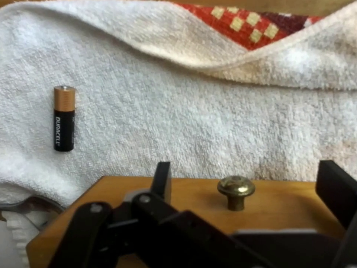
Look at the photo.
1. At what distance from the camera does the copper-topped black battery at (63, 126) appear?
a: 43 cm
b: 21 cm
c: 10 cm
b: 21 cm
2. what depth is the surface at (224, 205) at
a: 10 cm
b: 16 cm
b: 16 cm
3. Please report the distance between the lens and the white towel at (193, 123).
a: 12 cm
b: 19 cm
b: 19 cm
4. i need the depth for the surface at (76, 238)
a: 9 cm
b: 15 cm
a: 9 cm
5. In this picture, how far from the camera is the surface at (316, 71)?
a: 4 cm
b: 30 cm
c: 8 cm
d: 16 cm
d: 16 cm
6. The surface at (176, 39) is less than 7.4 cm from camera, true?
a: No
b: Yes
a: No
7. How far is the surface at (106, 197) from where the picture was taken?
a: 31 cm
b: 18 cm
b: 18 cm
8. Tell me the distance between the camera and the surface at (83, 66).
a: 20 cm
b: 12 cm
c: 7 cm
a: 20 cm
